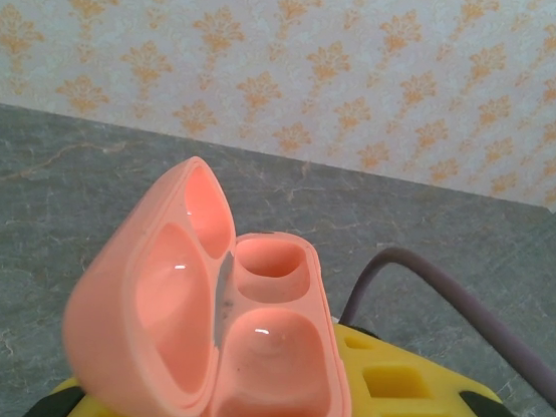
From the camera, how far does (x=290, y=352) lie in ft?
0.226

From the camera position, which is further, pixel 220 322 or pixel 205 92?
pixel 205 92

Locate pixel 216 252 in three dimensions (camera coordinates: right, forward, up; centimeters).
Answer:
(-1.3, 8.5, -0.9)

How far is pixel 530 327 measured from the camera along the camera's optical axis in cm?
54.8

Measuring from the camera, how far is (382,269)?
519mm

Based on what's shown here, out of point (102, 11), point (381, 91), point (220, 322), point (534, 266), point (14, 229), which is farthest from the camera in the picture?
point (534, 266)

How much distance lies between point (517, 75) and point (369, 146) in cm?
22.4

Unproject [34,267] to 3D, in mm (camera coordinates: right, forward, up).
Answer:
(-222, 352, -54)

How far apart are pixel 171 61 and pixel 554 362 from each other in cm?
61.4

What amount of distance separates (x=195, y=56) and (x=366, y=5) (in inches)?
8.26

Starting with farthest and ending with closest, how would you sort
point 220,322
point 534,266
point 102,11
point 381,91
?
1. point 534,266
2. point 381,91
3. point 102,11
4. point 220,322

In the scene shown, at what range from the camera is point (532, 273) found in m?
0.638

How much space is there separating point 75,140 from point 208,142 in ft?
0.569

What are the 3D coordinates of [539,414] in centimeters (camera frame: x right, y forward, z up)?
(29.2, 45.3, -23.1)

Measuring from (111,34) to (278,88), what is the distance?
0.209m

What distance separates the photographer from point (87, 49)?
0.440 meters

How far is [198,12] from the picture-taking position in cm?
42.9

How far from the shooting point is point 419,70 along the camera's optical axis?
530 mm

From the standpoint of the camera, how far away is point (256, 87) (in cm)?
51.0

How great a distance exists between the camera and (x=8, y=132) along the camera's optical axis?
1.452 ft

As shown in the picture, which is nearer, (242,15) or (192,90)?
(242,15)

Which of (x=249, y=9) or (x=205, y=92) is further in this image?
(x=205, y=92)

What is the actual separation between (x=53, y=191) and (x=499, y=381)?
544 mm
